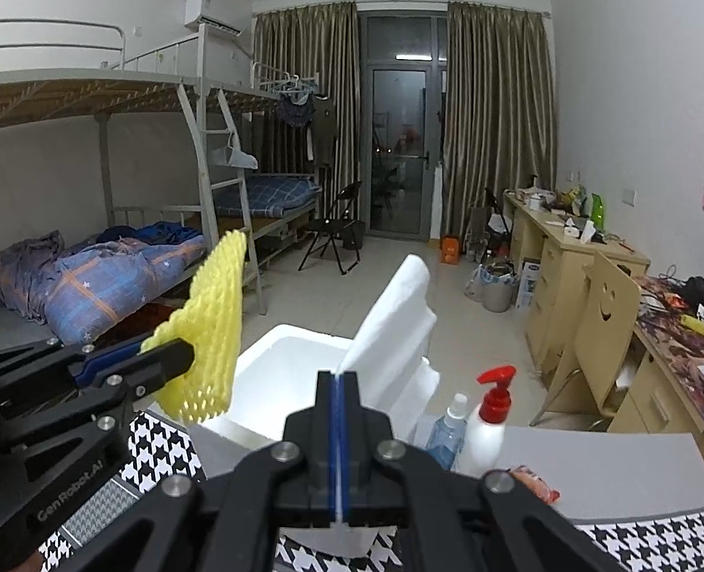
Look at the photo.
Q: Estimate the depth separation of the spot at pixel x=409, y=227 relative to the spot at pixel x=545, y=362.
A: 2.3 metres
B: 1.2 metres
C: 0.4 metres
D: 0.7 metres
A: A
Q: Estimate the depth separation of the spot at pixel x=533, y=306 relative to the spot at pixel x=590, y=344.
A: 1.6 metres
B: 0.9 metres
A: B
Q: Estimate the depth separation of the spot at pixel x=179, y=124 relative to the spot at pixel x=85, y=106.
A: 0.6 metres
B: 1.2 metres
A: B
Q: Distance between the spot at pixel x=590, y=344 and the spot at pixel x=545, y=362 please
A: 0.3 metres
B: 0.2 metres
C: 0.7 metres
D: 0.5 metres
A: C
